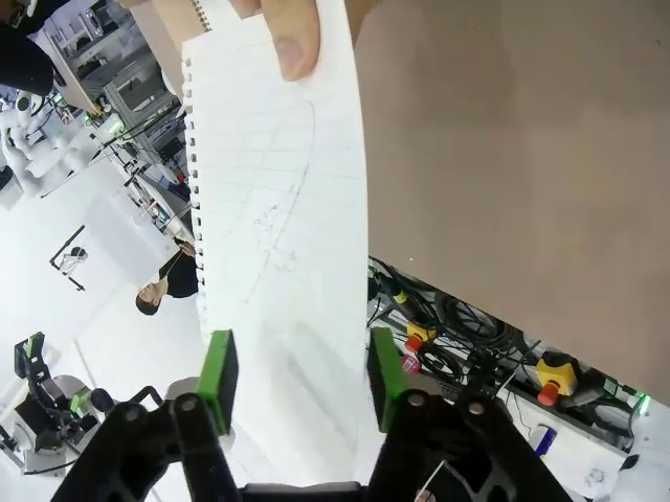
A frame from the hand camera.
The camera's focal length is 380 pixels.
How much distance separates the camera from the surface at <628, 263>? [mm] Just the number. 253
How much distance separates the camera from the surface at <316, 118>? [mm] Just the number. 128
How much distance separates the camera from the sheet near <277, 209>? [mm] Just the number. 150
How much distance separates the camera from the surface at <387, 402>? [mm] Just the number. 107
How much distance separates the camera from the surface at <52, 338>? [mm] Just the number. 2333
